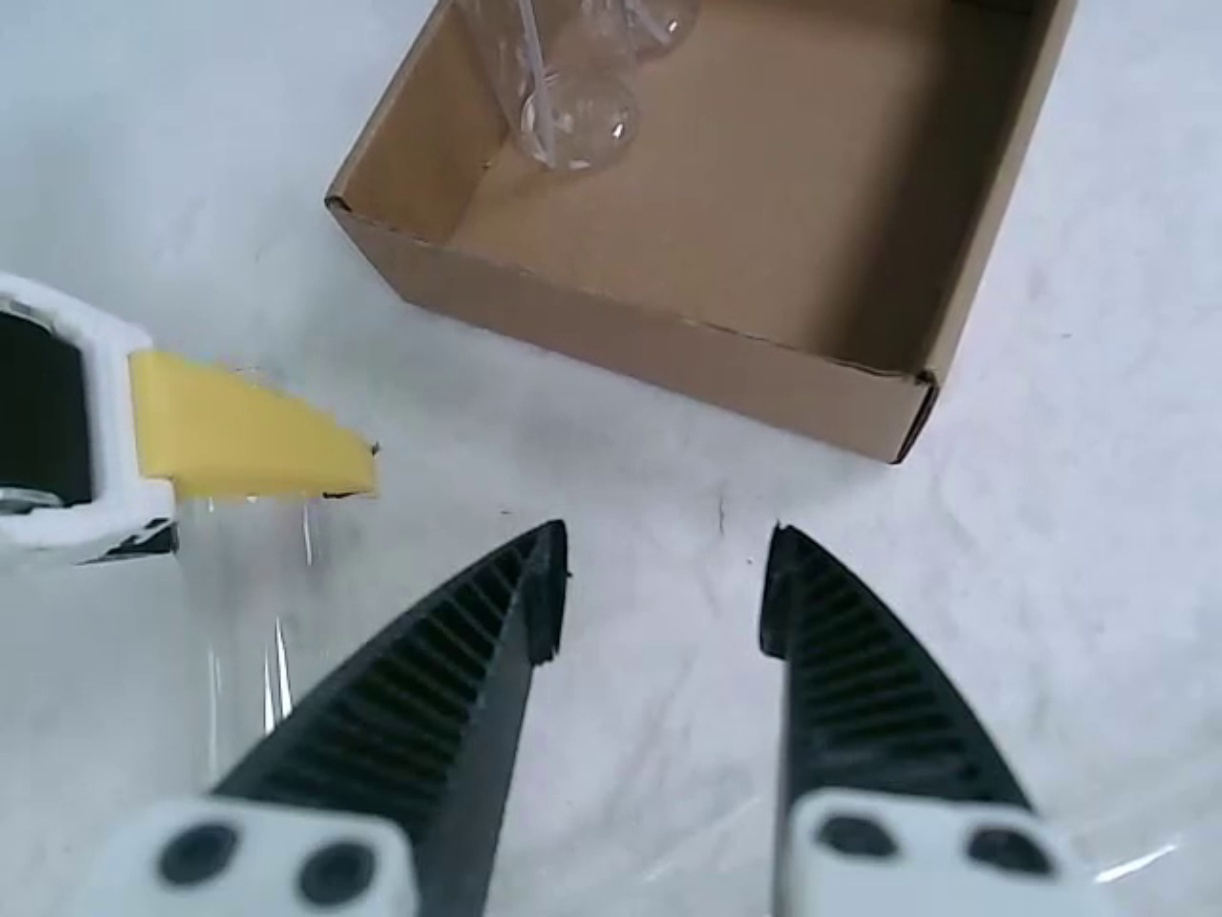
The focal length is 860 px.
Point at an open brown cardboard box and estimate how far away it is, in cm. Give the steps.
Pixel: (650, 344)
Endpoints: (415, 42), (994, 237)
Apparent span = sqrt((994 - 415)^2 + (237 - 42)^2) = 611 px
True span: about 15.8 cm
Depth = focal length * true span / apparent span = 860 * 15.8 / 611 = 22.2 cm
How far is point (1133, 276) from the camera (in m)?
0.244
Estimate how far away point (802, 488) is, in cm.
23.1
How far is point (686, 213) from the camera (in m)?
0.271
